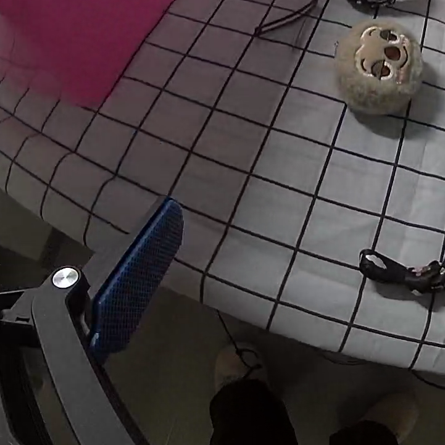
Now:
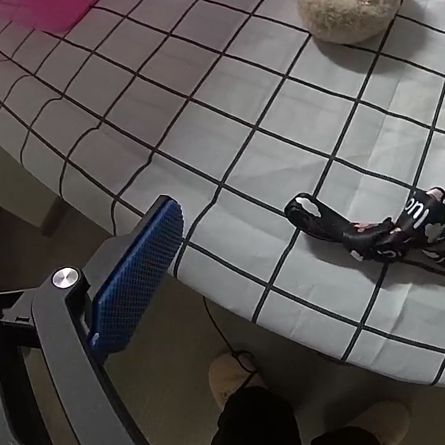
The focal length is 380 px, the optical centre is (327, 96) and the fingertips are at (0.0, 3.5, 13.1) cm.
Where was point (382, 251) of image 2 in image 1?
[435, 287]
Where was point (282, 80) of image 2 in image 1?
[329, 151]
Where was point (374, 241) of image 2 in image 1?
[430, 281]
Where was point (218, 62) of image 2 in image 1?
[268, 136]
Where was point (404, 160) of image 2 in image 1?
[437, 211]
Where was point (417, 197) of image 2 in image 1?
out of view
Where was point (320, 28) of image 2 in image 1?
[360, 105]
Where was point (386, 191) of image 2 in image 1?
[426, 238]
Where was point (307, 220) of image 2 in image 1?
[376, 272]
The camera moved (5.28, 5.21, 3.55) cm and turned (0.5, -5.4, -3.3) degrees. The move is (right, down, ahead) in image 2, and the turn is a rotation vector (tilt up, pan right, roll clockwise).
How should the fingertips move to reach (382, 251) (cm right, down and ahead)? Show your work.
Match in image 1: (435, 287)
Lens distortion: too large to triangulate
Depth by eye: about 16.3 cm
Right of the camera: about 2.5 cm
Down from the camera: about 7.1 cm
Offset = (right, down, depth) - fingertips = (2.5, 7.1, 16.3) - (0.0, 3.5, 13.1) = (2.5, 3.6, 3.2) cm
Would the fingertips close on that exact spot? no
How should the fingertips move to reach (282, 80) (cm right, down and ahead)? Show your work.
Match in image 1: (329, 151)
Lens distortion: small
With the camera's turn undone = (329, 151) rotated by (-0.5, 5.4, 3.3) degrees = (362, 156)
Parallax in x = 362 - 282 = 80 px
Pixels from centre = 362 - 327 = 35 px
Depth = (focal length * move right - pixels from centre * move ahead) / parallax = (380 * 5.28 - 35 * 3.55) / 80 = (2006.4 - 124.25) / 80 = 1882.15 / 80 = 23.5 cm
Right of the camera = (x - centre x) * depth / focal length = (282 - 327) * 23.5 / 380 = -2.8 cm
Down from the camera = (y - centre y) * depth / focal length = (80 - 96) * 23.5 / 380 = -1.0 cm
Offset = (right, down, depth) - fingertips = (-2.8, -1.0, 23.5) - (0.0, 3.5, 13.1) = (-2.8, -4.5, 10.4) cm
Would the fingertips close on that exact spot? no
